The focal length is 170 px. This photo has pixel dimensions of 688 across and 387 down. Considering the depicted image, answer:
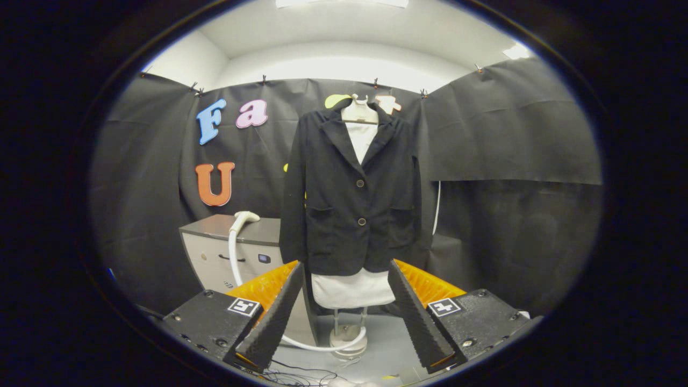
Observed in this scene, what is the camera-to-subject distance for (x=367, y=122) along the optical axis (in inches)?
23.30

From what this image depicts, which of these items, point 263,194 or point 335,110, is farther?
point 263,194

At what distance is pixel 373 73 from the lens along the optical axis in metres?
1.02

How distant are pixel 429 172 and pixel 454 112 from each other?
0.51 meters

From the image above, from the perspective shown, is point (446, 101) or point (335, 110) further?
point (446, 101)

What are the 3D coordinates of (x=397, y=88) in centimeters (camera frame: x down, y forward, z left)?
(-94.3, 105.1, -37.4)

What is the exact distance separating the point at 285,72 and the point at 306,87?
10.91 inches

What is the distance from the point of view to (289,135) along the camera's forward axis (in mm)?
916

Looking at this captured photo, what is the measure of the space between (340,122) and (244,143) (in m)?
0.68

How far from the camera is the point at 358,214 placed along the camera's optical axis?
521 millimetres

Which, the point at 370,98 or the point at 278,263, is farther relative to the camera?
the point at 370,98

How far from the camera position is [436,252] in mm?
1021

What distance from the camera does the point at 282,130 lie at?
905 millimetres

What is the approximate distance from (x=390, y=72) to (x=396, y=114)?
19.67 inches

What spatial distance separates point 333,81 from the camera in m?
0.95

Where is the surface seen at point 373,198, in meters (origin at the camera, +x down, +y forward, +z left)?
(0.009, 0.548, -0.079)

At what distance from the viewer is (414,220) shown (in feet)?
2.01
